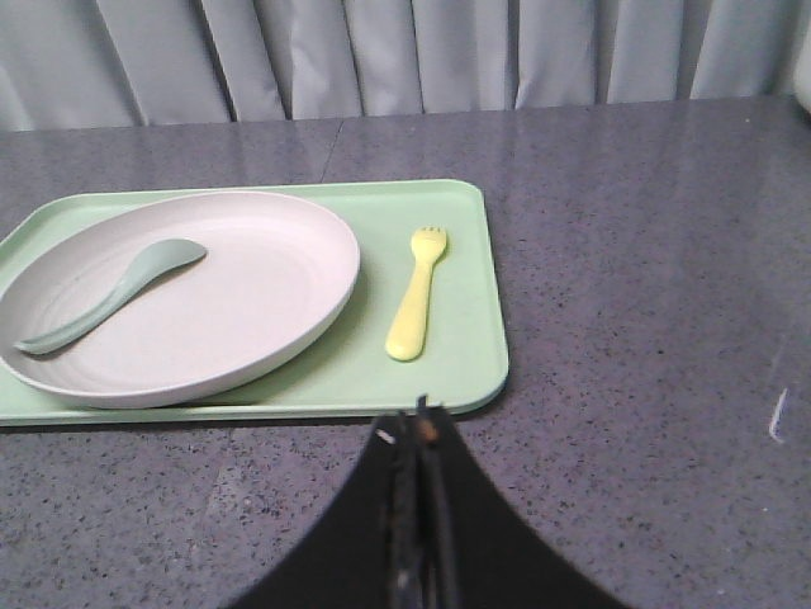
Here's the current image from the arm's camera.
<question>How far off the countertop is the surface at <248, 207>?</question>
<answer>2.5 cm</answer>
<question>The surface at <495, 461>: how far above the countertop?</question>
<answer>0.0 cm</answer>
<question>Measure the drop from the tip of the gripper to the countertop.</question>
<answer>15.3 cm</answer>
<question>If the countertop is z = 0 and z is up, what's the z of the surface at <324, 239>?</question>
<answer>2.0 cm</answer>
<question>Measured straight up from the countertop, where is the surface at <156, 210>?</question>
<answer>3.0 cm</answer>
